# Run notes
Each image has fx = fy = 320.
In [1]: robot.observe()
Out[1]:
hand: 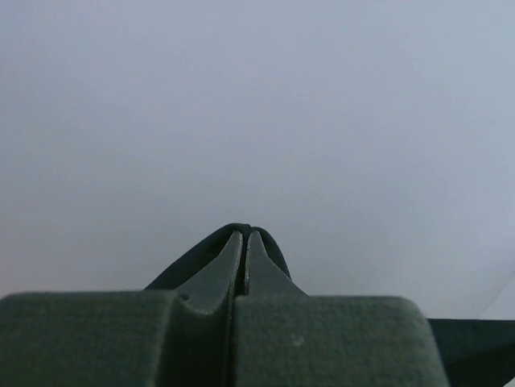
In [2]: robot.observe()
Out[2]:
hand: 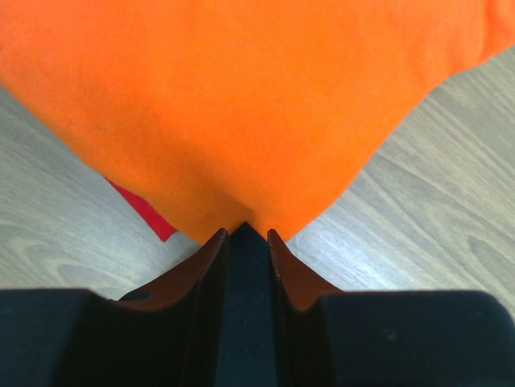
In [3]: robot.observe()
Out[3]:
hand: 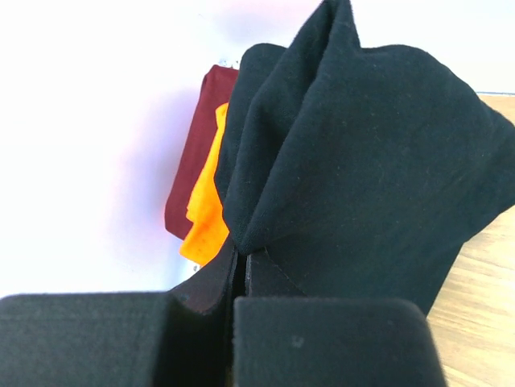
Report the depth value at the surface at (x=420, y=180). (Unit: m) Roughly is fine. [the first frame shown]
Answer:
0.49 m.
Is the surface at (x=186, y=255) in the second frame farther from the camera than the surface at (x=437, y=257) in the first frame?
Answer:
No.
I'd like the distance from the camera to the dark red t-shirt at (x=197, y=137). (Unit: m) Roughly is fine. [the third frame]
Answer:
0.36 m.
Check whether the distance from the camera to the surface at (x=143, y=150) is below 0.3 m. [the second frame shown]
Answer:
Yes.
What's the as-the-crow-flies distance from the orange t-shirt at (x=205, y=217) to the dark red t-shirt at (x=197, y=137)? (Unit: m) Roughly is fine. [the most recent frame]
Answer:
0.10 m.
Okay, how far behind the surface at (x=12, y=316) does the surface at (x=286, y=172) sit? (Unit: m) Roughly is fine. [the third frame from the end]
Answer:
0.36 m.
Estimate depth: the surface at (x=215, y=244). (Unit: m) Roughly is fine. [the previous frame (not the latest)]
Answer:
0.12 m.
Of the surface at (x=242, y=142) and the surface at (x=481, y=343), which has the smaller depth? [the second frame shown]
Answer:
The surface at (x=481, y=343).
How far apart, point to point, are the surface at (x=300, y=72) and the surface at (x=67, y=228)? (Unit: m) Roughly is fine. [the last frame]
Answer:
0.30 m.
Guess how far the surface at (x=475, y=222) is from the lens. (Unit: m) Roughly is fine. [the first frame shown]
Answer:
0.61 m.
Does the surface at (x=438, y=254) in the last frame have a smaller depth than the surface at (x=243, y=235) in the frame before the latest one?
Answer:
No.
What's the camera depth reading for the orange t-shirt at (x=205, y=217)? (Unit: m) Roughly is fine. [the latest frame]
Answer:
0.33 m.
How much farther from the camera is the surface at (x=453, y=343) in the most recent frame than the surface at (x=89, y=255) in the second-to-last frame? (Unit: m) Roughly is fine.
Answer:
0.10 m.
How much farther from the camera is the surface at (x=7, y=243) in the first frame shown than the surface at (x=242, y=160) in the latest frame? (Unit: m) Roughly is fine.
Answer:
0.18 m.
